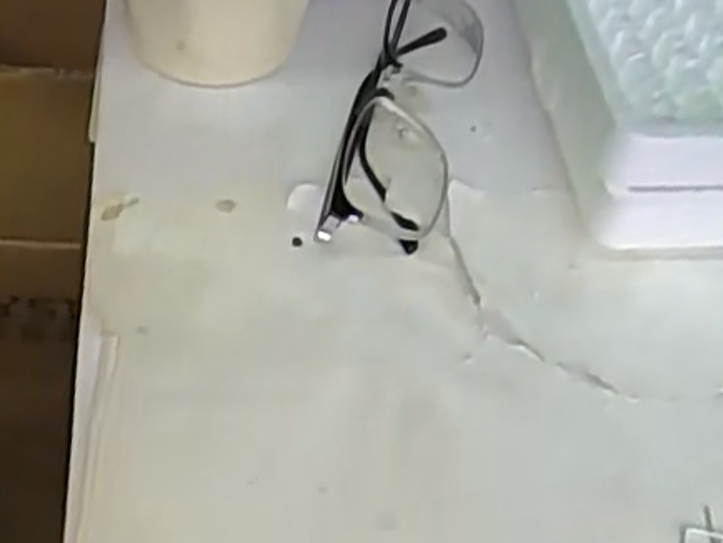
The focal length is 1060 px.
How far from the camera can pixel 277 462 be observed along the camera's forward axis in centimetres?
30.9

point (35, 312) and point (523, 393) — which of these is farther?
point (35, 312)

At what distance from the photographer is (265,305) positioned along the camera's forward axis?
1.124 feet

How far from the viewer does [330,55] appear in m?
0.437

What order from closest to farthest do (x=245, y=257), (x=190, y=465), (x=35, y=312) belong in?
(x=190, y=465) < (x=245, y=257) < (x=35, y=312)

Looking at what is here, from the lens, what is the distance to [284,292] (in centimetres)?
34.7

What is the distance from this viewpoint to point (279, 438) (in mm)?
314

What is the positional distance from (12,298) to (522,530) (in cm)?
56.0

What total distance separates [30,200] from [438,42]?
1.198 ft

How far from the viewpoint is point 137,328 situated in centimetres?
33.1

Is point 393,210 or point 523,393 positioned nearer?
point 523,393

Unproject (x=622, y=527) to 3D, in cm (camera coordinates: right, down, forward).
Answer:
(7.5, 7.4, 30.6)

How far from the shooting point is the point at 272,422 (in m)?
0.316

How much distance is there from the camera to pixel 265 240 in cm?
36.2

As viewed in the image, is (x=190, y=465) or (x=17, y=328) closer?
(x=190, y=465)

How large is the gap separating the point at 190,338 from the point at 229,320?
1.4cm

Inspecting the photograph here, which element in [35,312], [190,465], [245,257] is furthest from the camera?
[35,312]

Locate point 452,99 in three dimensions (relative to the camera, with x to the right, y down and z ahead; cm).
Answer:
(3.5, -6.7, 41.1)

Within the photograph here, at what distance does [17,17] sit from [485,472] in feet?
2.436

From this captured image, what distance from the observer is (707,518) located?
309mm

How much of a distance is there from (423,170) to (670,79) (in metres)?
0.090

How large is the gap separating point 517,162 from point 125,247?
6.32 inches

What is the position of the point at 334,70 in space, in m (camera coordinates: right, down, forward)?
(-0.011, -0.081, 0.429)
